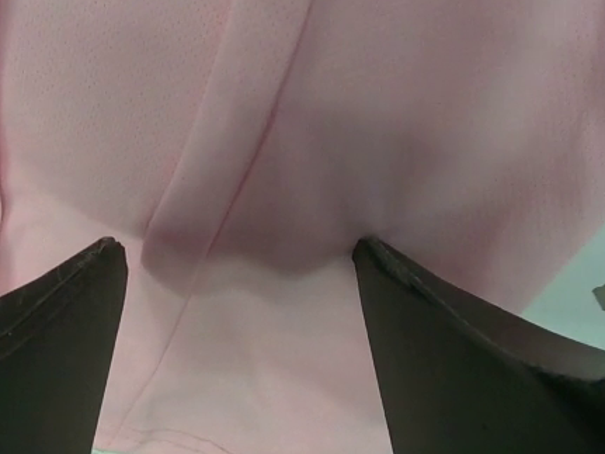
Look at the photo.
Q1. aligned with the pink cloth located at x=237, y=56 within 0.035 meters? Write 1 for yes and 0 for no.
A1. 0

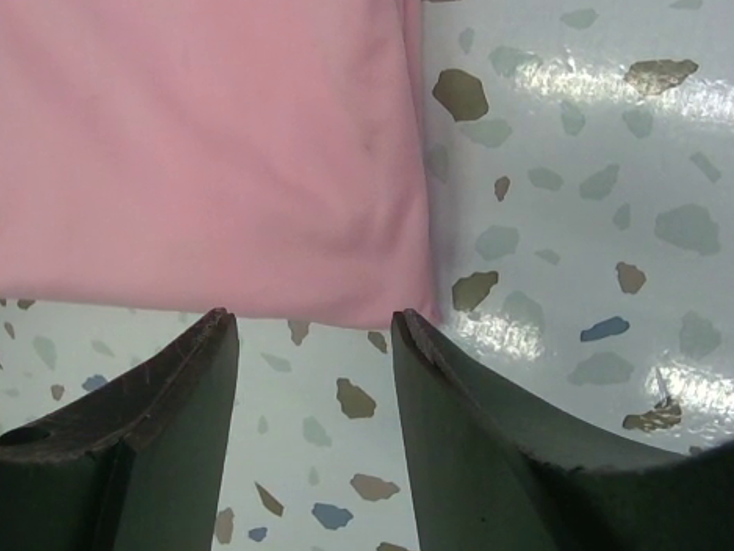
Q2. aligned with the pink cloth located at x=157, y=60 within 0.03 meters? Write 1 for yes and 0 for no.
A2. 0

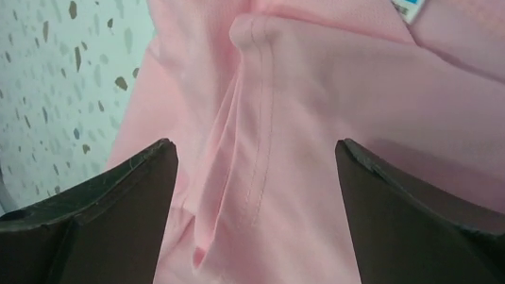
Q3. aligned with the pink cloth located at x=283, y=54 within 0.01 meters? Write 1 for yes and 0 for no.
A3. 0

